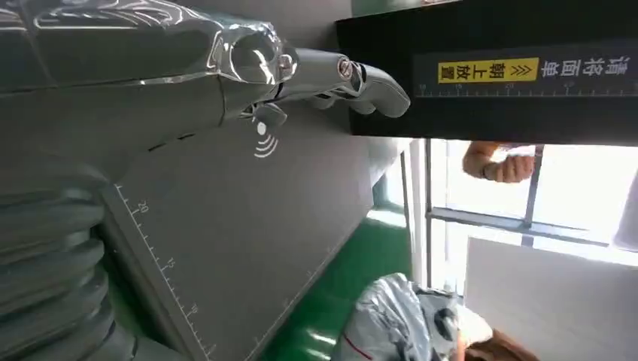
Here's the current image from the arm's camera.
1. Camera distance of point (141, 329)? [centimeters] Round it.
17
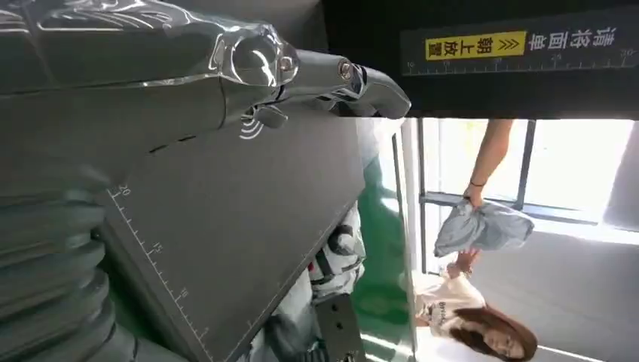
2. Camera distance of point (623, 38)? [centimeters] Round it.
19
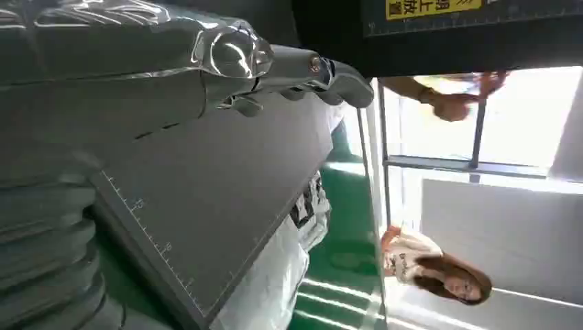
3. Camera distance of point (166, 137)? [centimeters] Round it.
19
